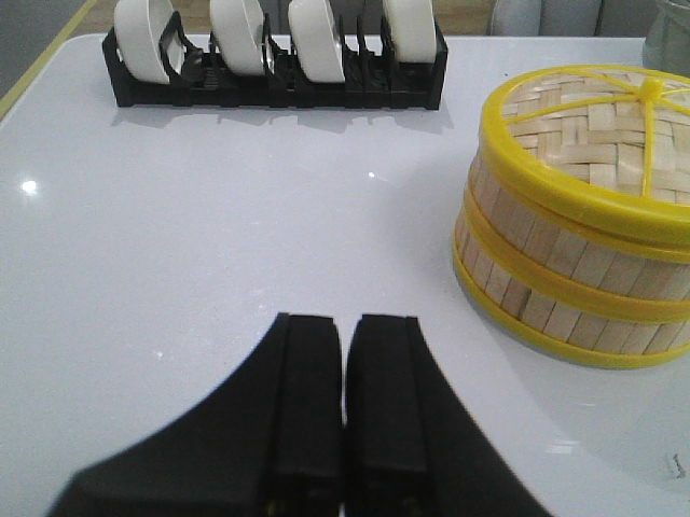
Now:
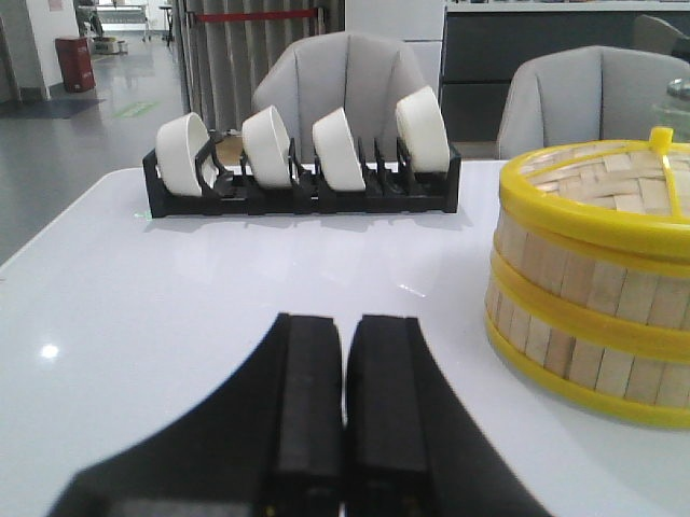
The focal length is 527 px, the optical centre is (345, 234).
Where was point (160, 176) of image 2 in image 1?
[122, 59]
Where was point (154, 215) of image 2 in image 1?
[120, 105]
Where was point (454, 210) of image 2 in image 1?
[436, 107]
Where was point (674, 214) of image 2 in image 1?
[643, 194]
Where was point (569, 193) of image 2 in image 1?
[547, 153]
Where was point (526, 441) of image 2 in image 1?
[475, 376]
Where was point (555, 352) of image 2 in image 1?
[512, 297]
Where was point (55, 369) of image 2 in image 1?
[37, 293]
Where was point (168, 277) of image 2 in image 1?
[141, 185]
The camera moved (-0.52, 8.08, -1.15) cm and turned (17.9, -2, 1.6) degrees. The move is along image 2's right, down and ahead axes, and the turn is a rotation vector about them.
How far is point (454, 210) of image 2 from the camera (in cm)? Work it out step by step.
In image 1: (436, 107)
Lens distortion: small
Without the rotation = (436, 107) rotated by (-17.9, 2, -1.6) degrees = (451, 271)
Disparity in y = 271 - 210 = 61 px
Pixels from centre = 271 - 234 = 37 px
Depth = (focal length × move down - pixels from centre × move ahead) / disparity = (527 × 8.08 - 37 × (-1.15)) / 61 = (4258.16 - (-42.55)) / 61 = 4300.71 / 61 = 70.5 cm
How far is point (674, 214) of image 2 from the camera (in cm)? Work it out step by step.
In image 1: (643, 194)
Lens distortion: small
Without the rotation = (643, 194) rotated by (-17.9, 2, -1.6) degrees = (676, 353)
Disparity in y = 353 - 214 = 139 px
Pixels from centre = 353 - 234 = 119 px
Depth = (focal length × move down - pixels from centre × move ahead) / disparity = (527 × 8.08 - 119 × (-1.15)) / 139 = (4258.16 - (-136.85)) / 139 = 4395.01 / 139 = 31.6 cm
